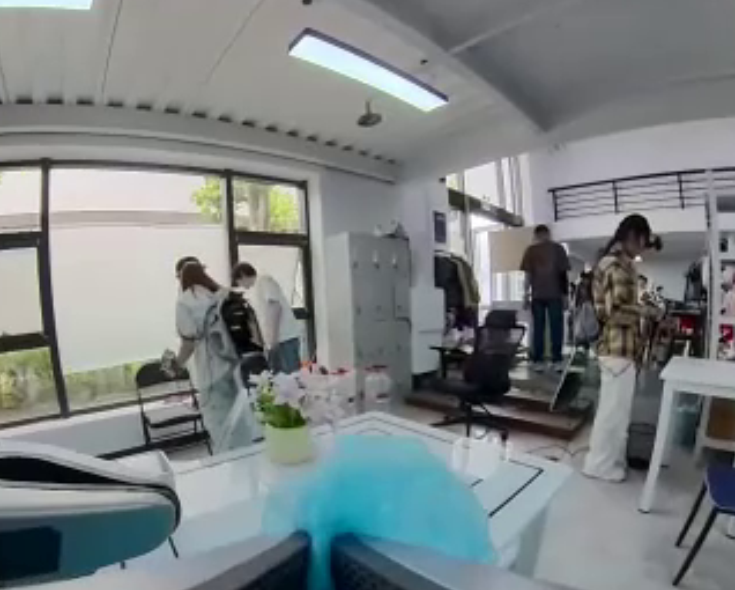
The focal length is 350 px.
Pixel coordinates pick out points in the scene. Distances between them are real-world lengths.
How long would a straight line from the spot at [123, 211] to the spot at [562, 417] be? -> 4.3m
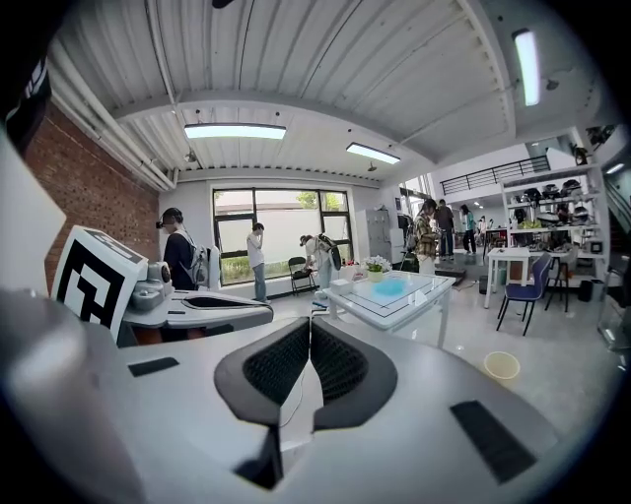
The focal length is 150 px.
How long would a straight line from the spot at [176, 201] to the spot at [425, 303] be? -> 4.0m
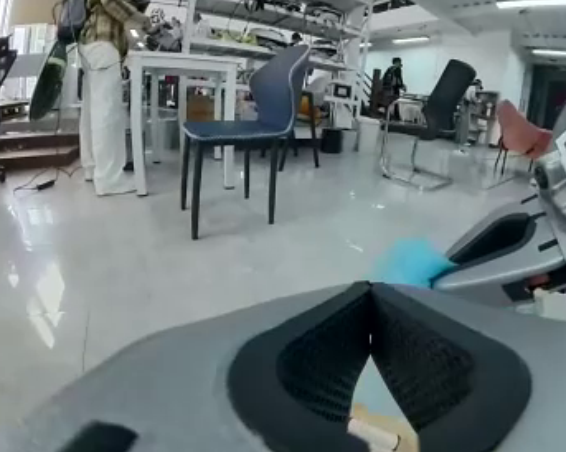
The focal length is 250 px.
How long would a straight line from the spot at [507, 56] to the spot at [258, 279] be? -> 6.0m
